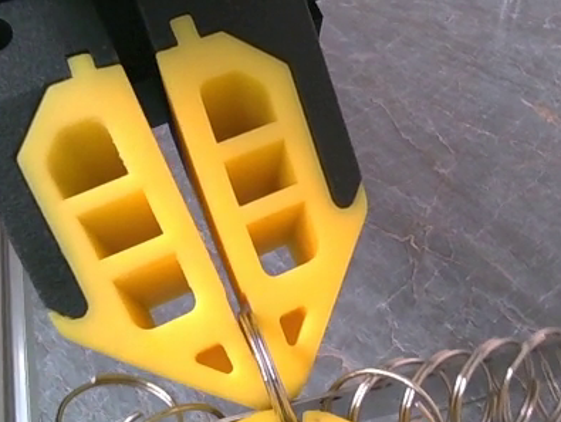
[request] What's the 3D distance the point at <233, 105> to the point at <227, 374>? Report lengths in centimeters. Reply in plain English.
[reply] Estimated: 4.7 cm.
[request] What's the 3D distance the point at <293, 291> to the point at <117, 130>? Report lengths in centimeters. Reply in plain English.
[reply] Estimated: 3.9 cm.
[request] What's the 3D distance the point at <75, 334> to the point at <24, 351>? Report lengths in centimeters. Reply in plain English.
[reply] Estimated: 28.5 cm.
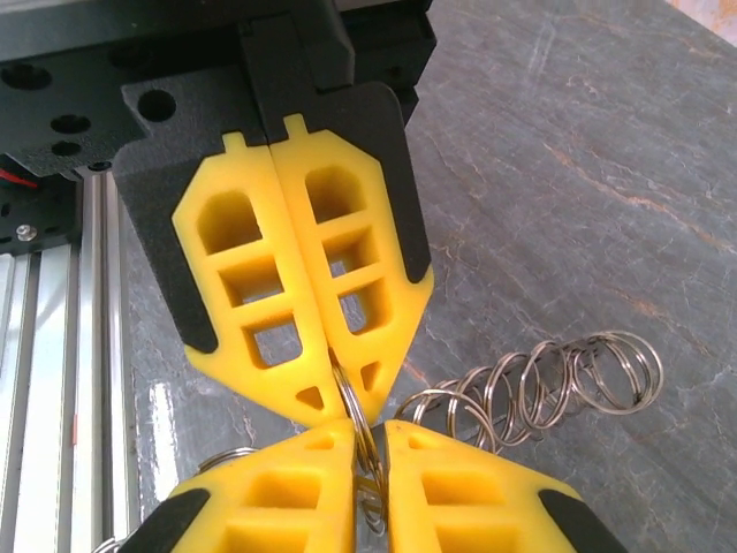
[request] What's the 3D distance the point at <99, 210> to the point at <69, 112>? Report lengths in centimeters. Reply in plain English.
[reply] Estimated: 34.2 cm.
[request] What's the 3D distance the point at <483, 220> to the point at <516, 191>? Report lengths in centimeters. Reply in plain English.
[reply] Estimated: 4.9 cm.
[request] What's the 3D distance the point at <603, 119> to the point at <289, 80>? Report lengths in centimeters. Reply in plain English.
[reply] Estimated: 46.8 cm.
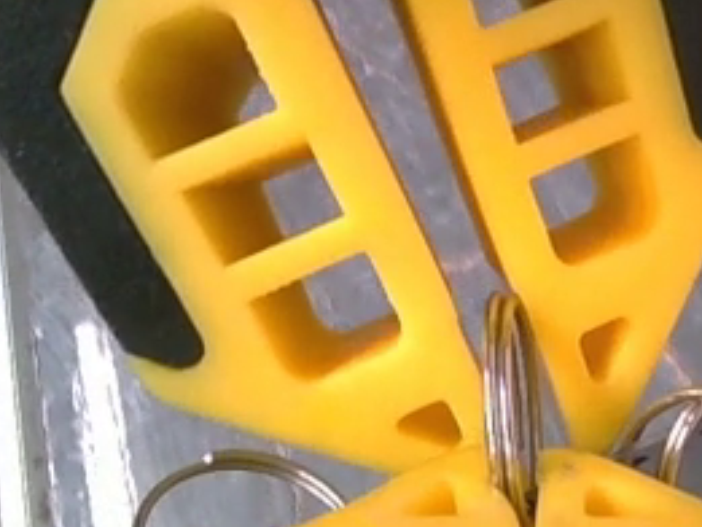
[request] What's the 3D distance the point at <248, 278> to the point at <469, 254>? Report lengths in centimeters. Reply in plain English.
[reply] Estimated: 24.5 cm.
[request] What's the 3D distance the point at <278, 125> to the point at <676, 332>? Report lengths in centimeters. Reply in plain English.
[reply] Estimated: 24.8 cm.
[request] What's the 3D distance the point at <47, 436> to the point at <606, 20>? Report lengths in centimeters. Reply in plain English.
[reply] Estimated: 28.4 cm.
